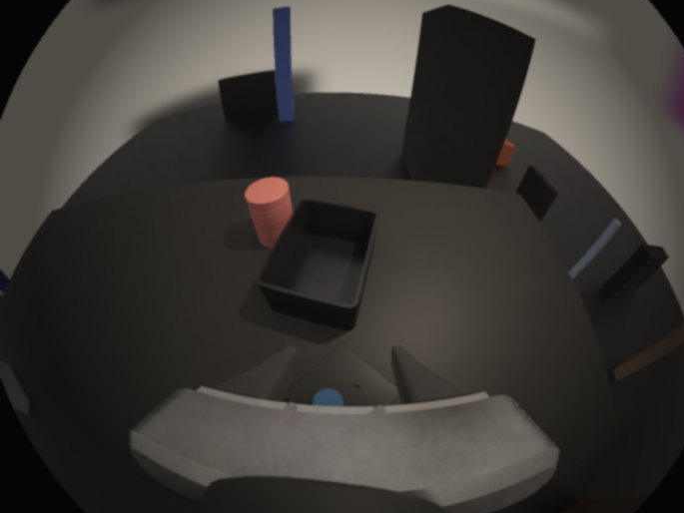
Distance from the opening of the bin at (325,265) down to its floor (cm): 5.2 cm
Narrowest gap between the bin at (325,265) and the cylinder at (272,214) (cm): 1.0 cm
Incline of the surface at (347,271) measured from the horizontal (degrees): 0°
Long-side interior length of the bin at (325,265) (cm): 12.3 cm
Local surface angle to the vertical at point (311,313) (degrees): 0°
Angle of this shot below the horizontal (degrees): 51°
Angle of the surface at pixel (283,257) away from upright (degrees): 0°
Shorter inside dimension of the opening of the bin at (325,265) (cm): 9.2 cm
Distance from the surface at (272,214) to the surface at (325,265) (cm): 8.9 cm
